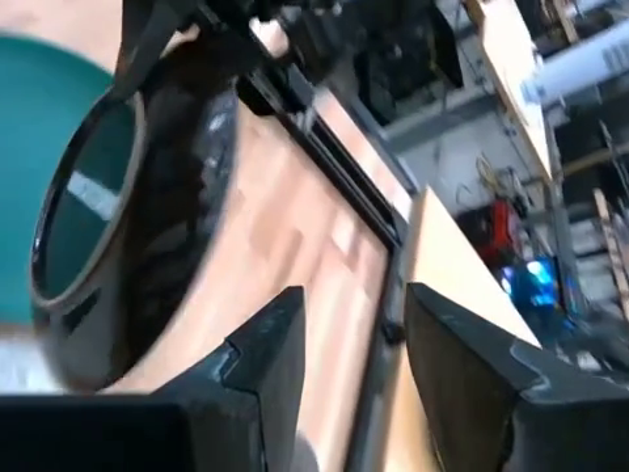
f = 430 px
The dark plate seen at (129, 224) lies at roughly 6.8 inches from the camera.
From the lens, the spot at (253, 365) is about 2.5 inches away.
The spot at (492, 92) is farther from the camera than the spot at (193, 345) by 64.4 inches.
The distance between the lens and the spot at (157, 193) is 6.7 inches.
